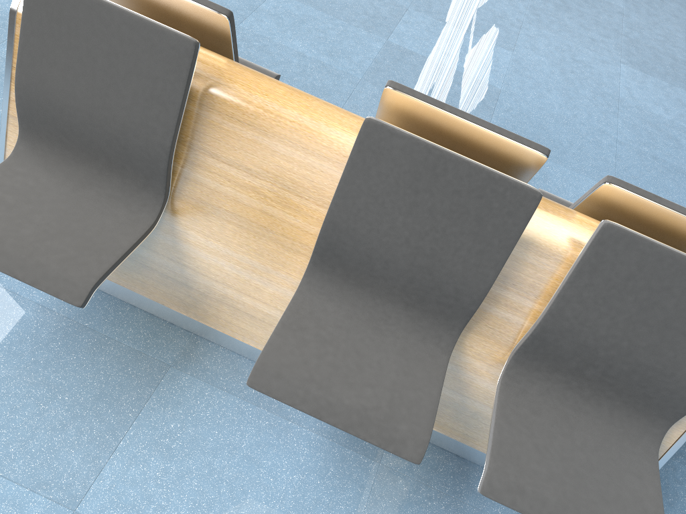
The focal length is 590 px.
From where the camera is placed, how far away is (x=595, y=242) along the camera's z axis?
150 cm

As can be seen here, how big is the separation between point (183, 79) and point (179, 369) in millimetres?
909

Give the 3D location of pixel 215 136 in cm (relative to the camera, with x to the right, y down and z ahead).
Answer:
(-36, -34, 169)

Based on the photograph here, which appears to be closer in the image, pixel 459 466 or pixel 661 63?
pixel 459 466

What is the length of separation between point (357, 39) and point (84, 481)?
9.01 ft

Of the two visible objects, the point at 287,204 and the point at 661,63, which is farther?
the point at 661,63

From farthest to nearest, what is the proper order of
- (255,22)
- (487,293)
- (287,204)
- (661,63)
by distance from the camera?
(661,63) → (255,22) → (287,204) → (487,293)

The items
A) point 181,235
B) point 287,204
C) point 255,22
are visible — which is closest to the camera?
point 287,204

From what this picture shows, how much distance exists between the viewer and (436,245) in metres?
1.60

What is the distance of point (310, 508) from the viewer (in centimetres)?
174

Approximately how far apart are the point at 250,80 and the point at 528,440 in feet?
4.10

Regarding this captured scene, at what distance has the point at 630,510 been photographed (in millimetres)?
1543

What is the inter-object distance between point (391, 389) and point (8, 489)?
1.06 m

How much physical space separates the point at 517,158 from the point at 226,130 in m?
0.82

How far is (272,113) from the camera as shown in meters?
1.63

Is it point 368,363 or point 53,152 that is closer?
point 368,363

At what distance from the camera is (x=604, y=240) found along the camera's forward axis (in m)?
1.49

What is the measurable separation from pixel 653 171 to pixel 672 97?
99 centimetres

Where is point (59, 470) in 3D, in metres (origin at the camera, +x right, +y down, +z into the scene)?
(-0.78, 0.59, 1.64)

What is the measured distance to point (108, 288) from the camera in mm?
2011

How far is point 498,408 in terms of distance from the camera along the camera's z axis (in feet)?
5.44

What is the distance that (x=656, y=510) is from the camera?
1.56m

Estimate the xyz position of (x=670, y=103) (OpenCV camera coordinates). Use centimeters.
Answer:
(217, -102, 394)
